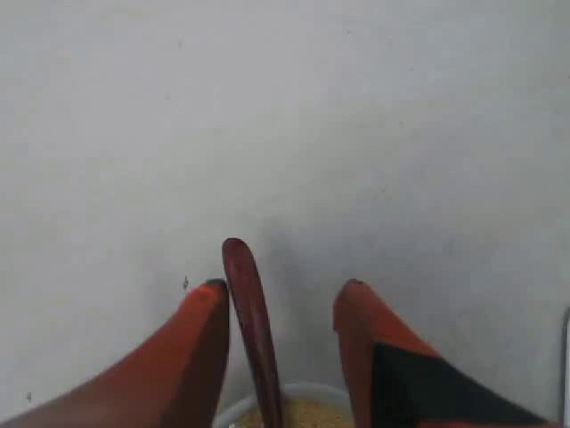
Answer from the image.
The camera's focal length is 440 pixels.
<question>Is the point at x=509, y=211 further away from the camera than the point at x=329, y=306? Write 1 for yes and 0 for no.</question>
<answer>1</answer>
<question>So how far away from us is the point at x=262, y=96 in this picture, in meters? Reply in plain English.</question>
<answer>I'd say 0.30 meters.</answer>
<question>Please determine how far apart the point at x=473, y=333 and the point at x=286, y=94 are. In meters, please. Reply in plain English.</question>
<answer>I get 0.22 meters.</answer>
